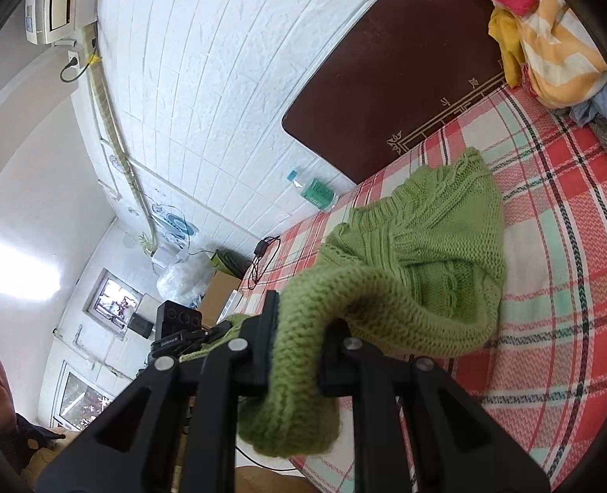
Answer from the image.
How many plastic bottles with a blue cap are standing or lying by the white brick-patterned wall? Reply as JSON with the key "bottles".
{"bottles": 1}
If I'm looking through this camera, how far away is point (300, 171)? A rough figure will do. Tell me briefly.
648 mm, roughly.
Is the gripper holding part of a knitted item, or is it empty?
Holding a knitted item
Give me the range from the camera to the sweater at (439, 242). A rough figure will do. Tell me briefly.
200 mm.
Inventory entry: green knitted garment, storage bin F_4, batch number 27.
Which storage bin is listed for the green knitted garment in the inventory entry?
F_4
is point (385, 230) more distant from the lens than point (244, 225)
no
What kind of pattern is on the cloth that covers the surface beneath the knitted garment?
Plaid
